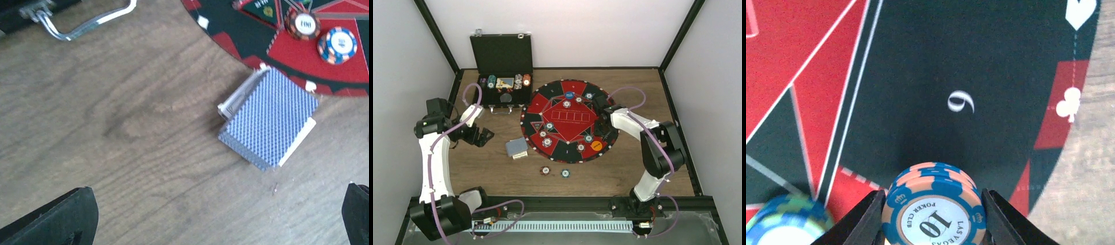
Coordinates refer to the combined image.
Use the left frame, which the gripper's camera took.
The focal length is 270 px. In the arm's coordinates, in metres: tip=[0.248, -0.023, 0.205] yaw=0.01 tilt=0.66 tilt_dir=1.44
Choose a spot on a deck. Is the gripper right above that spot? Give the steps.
Deck: pixel (270, 119)
Spot straight below the gripper: (200, 178)
Gap right in the picture ≈ 0.070 m
Gap up in the picture ≈ 0.059 m
Picture right, in the arm's axes = (cos(yaw), sin(yaw)) = (cos(0.01), sin(0.01)) = (1.000, 0.010)
Picture up, in the arm's axes = (-sin(yaw), cos(yaw)) = (-0.010, 1.000)
Move = gap right * picture right + gap up * picture up = 0.070 * (1.000, 0.010) + 0.059 * (-0.010, 1.000) = (0.069, 0.060) m
New position = tip + move = (0.248, -0.023) + (0.069, 0.060) = (0.317, 0.037) m
Length of the move = sqrt(0.069^2 + 0.060^2) = 0.091 m
Lined up (within 0.02 m)? 0.091 >= 0.02, so no
